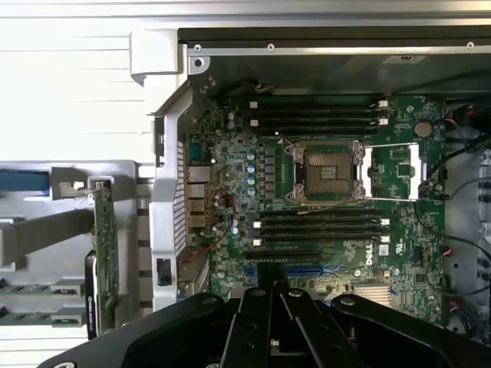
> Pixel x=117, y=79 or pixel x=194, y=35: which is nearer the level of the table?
Pixel x=117, y=79.
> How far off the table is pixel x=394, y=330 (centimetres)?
28.8 centimetres.
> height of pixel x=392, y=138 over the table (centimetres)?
1.6 centimetres.
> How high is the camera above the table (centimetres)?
37.5 centimetres.
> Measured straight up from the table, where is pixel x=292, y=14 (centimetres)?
0.0 centimetres.
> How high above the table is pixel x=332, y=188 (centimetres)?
2.0 centimetres.
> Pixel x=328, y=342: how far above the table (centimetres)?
29.8 centimetres.
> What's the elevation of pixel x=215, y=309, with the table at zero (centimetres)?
27.7 centimetres.
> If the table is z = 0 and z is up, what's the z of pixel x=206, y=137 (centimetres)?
1.7 centimetres.
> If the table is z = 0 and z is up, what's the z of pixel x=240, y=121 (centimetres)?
1.8 centimetres.
